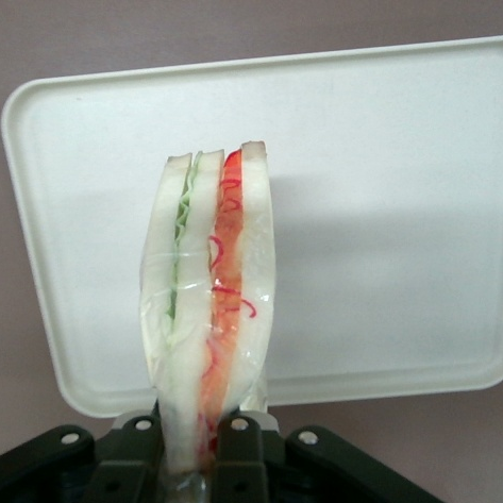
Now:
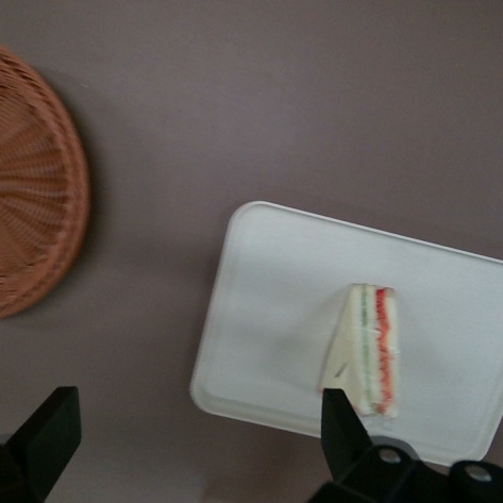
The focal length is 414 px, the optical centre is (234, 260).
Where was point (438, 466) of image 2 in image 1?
[456, 392]
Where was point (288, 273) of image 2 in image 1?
[128, 182]
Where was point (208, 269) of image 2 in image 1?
[13, 216]
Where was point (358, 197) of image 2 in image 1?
[184, 20]
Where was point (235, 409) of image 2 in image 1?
[138, 402]
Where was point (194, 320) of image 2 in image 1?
[27, 297]
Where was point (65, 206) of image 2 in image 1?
out of view
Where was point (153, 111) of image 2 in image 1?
out of view
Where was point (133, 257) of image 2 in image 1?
out of view
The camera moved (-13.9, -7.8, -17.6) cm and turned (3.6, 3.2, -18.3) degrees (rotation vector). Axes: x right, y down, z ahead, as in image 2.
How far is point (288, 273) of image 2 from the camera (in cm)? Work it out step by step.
Match in image 1: (128, 182)
Lens distortion: small
Corrected for the turn = (128, 182) rotated by (-3.6, -3.2, 18.3) degrees = (131, 174)
Disparity in x = 131 - 288 = -157 px
Pixels from centre = 131 - 234 = -103 px
Depth = (focal length * move right - pixels from centre * move ahead) / disparity = (414 * (-13.9) - (-103) * (-17.6)) / (-157) = (-5754.6 - 1812.8) / (-157) = -7567.4 / (-157) = 48.2 cm
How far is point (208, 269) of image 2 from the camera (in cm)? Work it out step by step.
Match in image 1: (13, 216)
Lens distortion: small
Corrected for the turn = (13, 216) rotated by (-3.6, -3.2, 18.3) degrees = (7, 169)
Disparity in x = 7 - 208 = -201 px
Pixels from centre = 7 - 234 = -227 px
Depth = (focal length * move right - pixels from centre * move ahead) / disparity = (414 * (-13.9) - (-227) * (-17.6)) / (-201) = (-5754.6 - 3995.2) / (-201) = -9749.8 / (-201) = 48.5 cm
